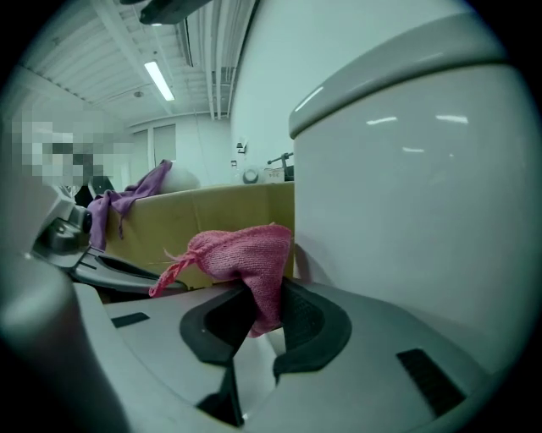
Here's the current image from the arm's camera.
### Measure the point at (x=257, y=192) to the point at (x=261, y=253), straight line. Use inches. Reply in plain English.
Around 5.9 in, point to point.

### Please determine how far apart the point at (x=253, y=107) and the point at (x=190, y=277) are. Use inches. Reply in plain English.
It comes to 49.9 in.

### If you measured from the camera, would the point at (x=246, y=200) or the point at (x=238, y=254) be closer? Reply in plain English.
The point at (x=238, y=254) is nearer the lens.

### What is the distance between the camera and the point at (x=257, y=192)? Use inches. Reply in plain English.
Around 8.8 in.

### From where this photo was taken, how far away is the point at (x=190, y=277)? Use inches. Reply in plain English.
Estimated at 8.6 in.

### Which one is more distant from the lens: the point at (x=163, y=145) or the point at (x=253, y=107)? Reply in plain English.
The point at (x=163, y=145) is the more distant one.

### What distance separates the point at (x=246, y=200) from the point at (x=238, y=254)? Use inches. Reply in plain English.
I'd say 5.7 in.

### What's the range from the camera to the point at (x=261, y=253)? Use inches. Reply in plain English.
About 3.5 in from the camera.

